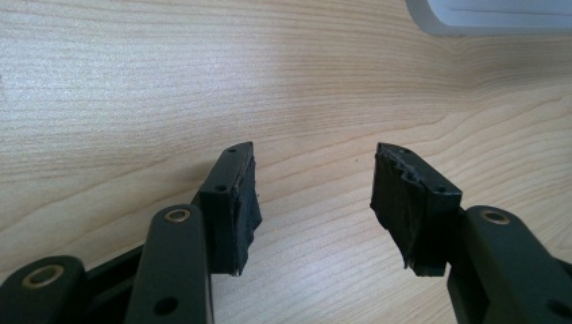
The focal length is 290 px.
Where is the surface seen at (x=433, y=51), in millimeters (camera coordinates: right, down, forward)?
(88, -66, 174)

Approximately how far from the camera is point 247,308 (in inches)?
4.95

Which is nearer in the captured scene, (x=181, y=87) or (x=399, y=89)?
(x=181, y=87)

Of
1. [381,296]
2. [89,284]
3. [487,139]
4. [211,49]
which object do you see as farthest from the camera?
[487,139]

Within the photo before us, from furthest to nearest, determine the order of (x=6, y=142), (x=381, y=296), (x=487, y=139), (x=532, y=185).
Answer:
(x=532, y=185) → (x=487, y=139) → (x=381, y=296) → (x=6, y=142)

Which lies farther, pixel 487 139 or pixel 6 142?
pixel 487 139

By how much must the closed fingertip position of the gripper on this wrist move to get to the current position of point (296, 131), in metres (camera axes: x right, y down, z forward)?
(-0.005, -0.016, 0.022)

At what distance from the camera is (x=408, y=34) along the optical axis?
0.164m

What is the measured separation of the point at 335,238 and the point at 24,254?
0.393 feet

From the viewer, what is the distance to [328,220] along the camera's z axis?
0.470 ft

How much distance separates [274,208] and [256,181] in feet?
0.049

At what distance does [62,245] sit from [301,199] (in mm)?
91

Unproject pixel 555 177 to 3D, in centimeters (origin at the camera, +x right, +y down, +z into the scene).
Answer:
(23.0, 1.3, 24.9)

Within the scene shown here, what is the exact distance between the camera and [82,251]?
0.099 metres

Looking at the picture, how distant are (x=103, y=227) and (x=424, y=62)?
0.180 metres

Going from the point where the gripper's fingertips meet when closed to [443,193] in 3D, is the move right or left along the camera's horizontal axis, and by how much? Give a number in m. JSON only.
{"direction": "right", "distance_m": 0.029}

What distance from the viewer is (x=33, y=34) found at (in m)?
0.091

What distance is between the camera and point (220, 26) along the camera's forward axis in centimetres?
11.7

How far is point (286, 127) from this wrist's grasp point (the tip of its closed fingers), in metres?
0.028

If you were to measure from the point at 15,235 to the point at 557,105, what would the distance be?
1.178 feet

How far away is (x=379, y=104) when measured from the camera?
0.512 ft

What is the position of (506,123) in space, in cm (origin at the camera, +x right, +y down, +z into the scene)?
(16.1, -2.8, 21.2)

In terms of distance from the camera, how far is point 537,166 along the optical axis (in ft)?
0.771

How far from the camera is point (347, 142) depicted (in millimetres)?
147

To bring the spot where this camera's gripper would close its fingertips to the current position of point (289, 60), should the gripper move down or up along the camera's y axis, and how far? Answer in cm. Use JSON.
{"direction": "up", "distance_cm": 4.8}

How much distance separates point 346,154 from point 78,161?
0.111 meters
